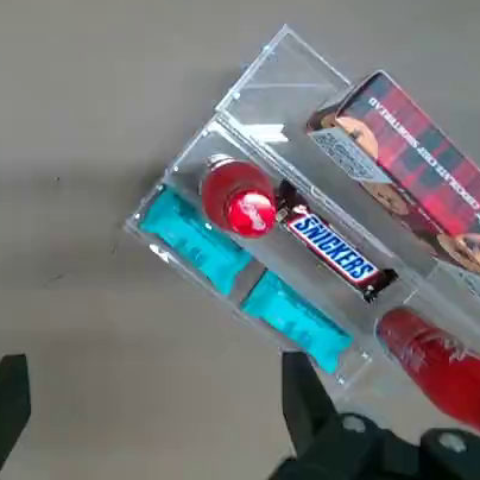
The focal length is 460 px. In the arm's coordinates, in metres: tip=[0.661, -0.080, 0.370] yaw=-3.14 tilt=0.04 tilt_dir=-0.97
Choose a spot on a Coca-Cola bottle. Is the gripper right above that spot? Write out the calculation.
Coca-Cola bottle: at (235, 194)
Spot straight below the gripper: (184, 222)
Gap right in the image ~ 0.035 m
Gap up in the image ~ 0.048 m
Image right, in the arm's axes = (cos(yaw), sin(yaw)) = (cos(-3.14), sin(-3.14)) = (-1.000, -0.002)
Image up, in the arm's axes = (-sin(yaw), cos(yaw)) = (0.002, -1.000)
Move = gap right * image right + gap up * image up = 0.035 * (-1.000, -0.002) + 0.048 * (0.002, -1.000) = (-0.035, -0.048) m
Goal = tip + move = (0.661, -0.080) + (-0.035, -0.048) = (0.626, -0.128) m
Distance to move = sqrt((-0.035)**2 + (-0.048)**2) = 0.059 m
Lined up (within 0.02 m)? 0.059 >= 0.02, so no
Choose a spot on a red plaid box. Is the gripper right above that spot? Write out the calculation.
Red plaid box: at (433, 194)
Spot straight below the gripper: (184, 222)
Gap right in the image ~ 0.156 m
Gap up in the image ~ 0.045 m
Image right, in the arm's axes = (cos(yaw), sin(yaw)) = (cos(-3.14), sin(-3.14)) = (-1.000, -0.002)
Image up, in the arm's axes = (-sin(yaw), cos(yaw)) = (0.002, -1.000)
Move = gap right * image right + gap up * image up = 0.156 * (-1.000, -0.002) + 0.045 * (0.002, -1.000) = (-0.156, -0.045) m
Goal = tip + move = (0.661, -0.080) + (-0.156, -0.045) = (0.505, -0.125) m
Distance to move = sqrt((-0.156)**2 + (-0.045)**2) = 0.162 m
Lined up (within 0.02 m)? 0.162 >= 0.02, so no
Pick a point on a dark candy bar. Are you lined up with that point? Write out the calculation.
Dark candy bar: at (333, 254)
Spot straight below the gripper: (184, 222)
Gap right in the image ~ 0.138 m
Gap up in the image ~ -0.022 m
Image right, in the arm's axes = (cos(yaw), sin(yaw)) = (cos(-3.14), sin(-3.14)) = (-1.000, -0.002)
Image up, in the arm's axes = (-sin(yaw), cos(yaw)) = (0.002, -1.000)
Move = gap right * image right + gap up * image up = 0.138 * (-1.000, -0.002) + (-0.022) * (0.002, -1.000) = (-0.138, 0.022) m
Goal = tip + move = (0.661, -0.080) + (-0.138, 0.022) = (0.523, -0.058) m
Distance to move = sqrt((-0.138)**2 + 0.022**2) = 0.140 m
Lined up (within 0.02 m)? 0.140 >= 0.02, so no
